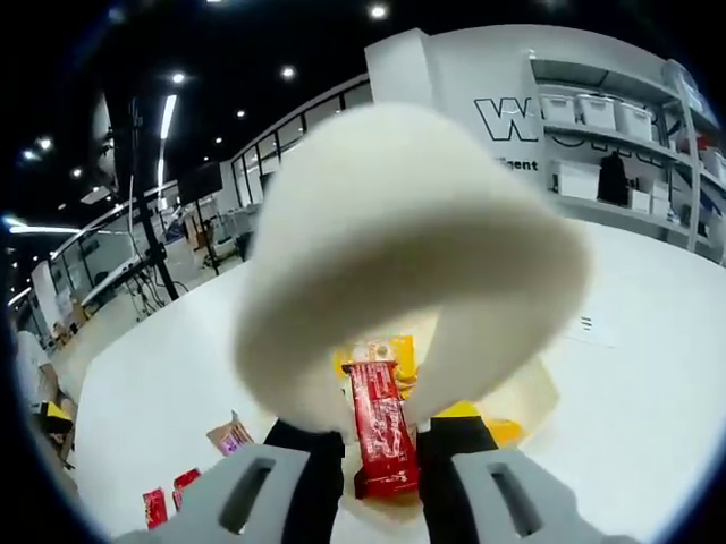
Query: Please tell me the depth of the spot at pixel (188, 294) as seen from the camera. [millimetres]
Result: Somewhere near 456 mm.
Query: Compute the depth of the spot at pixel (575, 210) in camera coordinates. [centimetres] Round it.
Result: About 137 cm from the camera.
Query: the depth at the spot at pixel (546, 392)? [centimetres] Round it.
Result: Depth: 11 cm.
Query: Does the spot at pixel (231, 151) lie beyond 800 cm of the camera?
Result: no
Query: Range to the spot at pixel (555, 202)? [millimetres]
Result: Close to 1329 mm.
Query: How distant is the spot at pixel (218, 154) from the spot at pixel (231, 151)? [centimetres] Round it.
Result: Best guess: 36 cm.
